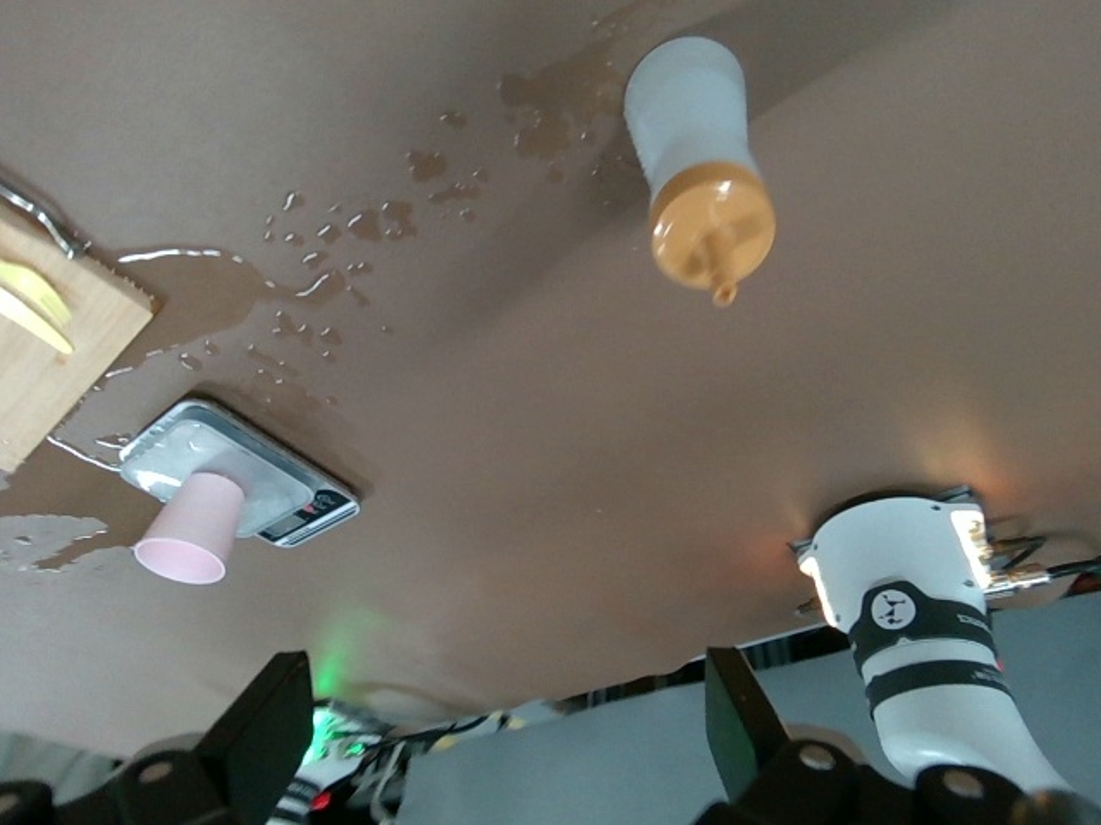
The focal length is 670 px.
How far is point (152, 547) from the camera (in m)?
0.579
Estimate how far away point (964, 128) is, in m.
0.403
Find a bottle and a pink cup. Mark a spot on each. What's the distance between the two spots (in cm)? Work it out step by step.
Bottle: at (713, 219), depth ~ 28.1 cm
Pink cup: at (184, 549), depth ~ 58.2 cm
Gap across the image ~ 44.1 cm
Depth gap = 58.2 - 28.1 = 30.1 cm
Total distance = sqrt(gap across the image**2 + depth gap**2) = sqrt(44.1**2 + 30.1**2) = 53.4 cm
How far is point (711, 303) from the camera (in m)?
0.511
